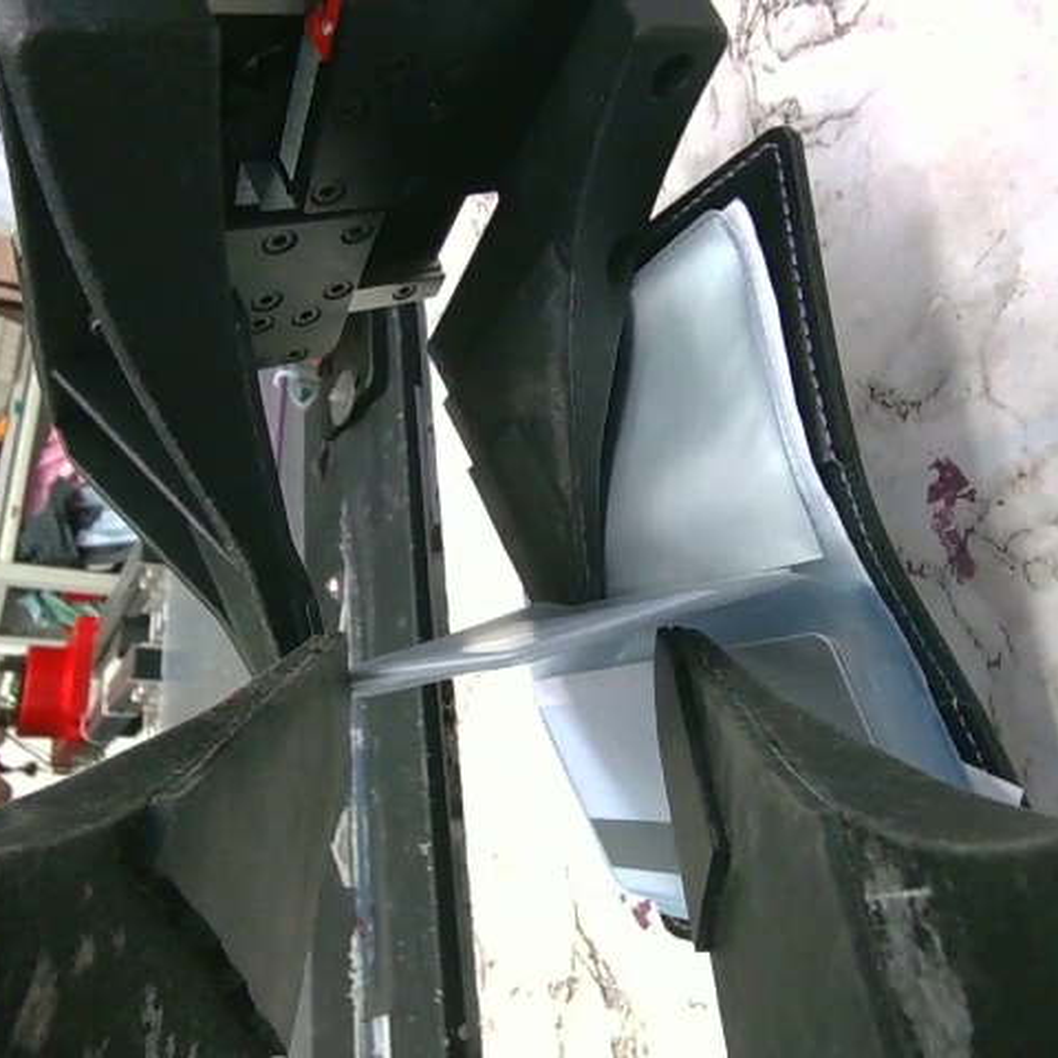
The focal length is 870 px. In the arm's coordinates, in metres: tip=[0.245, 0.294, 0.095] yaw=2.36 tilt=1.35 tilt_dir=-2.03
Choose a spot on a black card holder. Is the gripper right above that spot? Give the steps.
Black card holder: pixel (765, 175)
Spot straight below the gripper: (623, 661)
Error right in the image ≈ 0.053 m
Error up in the image ≈ 0.069 m
Image right, in the arm's axes = (cos(yaw), sin(yaw)) = (cos(2.36), sin(2.36)) = (-0.710, 0.704)
Image up, in the arm's axes = (-sin(yaw), cos(yaw)) = (-0.704, -0.710)
Move = error right * image right + error up * image up = 0.053 * (-0.710, 0.704) + 0.069 * (-0.704, -0.710) = (-0.086, -0.012) m
New position = tip + move = (0.245, 0.294) + (-0.086, -0.012) = (0.159, 0.282) m
Length of the move = sqrt((-0.086)^2 + (-0.012)^2) = 0.087 m
Lined up (within 0.02 m)? 0.087 >= 0.02, so no
